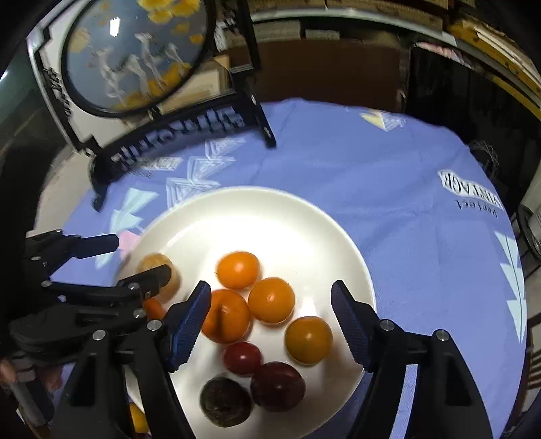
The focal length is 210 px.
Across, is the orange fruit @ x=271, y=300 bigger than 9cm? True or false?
False.

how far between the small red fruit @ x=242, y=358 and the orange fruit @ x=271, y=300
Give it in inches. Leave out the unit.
2.0

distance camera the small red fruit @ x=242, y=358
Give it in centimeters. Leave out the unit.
13.0

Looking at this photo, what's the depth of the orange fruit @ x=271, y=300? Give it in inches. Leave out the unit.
5.8

